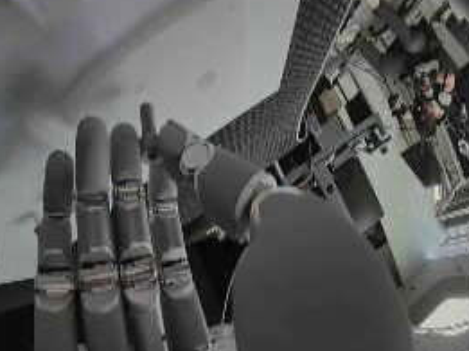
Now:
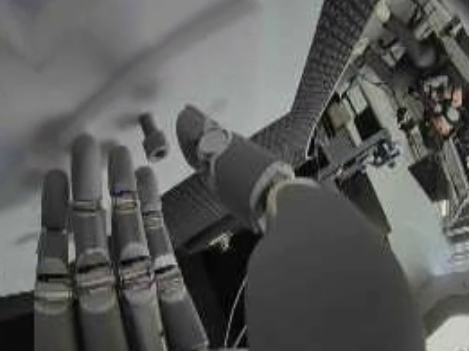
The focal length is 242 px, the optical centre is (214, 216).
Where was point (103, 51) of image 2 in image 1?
[103, 19]
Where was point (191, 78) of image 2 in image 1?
[183, 48]
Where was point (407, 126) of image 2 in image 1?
[398, 112]
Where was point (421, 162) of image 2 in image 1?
[413, 148]
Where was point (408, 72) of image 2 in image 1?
[399, 58]
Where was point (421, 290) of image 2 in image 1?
[415, 273]
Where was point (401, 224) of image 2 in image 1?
[394, 209]
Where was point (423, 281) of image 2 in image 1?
[417, 265]
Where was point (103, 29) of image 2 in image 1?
out of view
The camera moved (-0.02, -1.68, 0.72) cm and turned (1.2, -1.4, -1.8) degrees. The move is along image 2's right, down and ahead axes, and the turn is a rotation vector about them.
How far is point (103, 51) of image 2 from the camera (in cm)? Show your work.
Same point in image 1: (103, 19)
Lens distortion: too large to triangulate
Depth by eye: about 8.4 cm
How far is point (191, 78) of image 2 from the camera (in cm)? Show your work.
Same point in image 1: (183, 48)
Lens distortion: too large to triangulate
Depth by eye: about 12.9 cm
